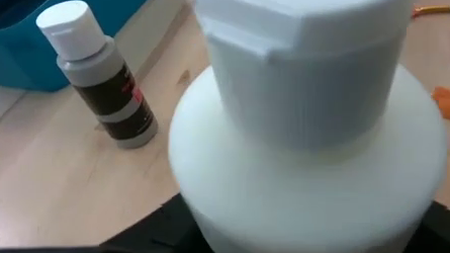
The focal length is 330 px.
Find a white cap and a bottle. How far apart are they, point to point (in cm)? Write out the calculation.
White cap: pixel (66, 22), depth ≈ 16.7 cm
Bottle: pixel (91, 63), depth ≈ 18.4 cm
Offset in the image plane ≈ 1.8 cm
Depth offset = 18.4 − 16.7 = 1.7 cm
Straight-line distance = √(offset in the image plane² + depth offset²) = √(1.8² + 1.7²) = 2.5 cm
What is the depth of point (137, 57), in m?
0.306
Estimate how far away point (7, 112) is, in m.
0.275
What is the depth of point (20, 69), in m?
0.260
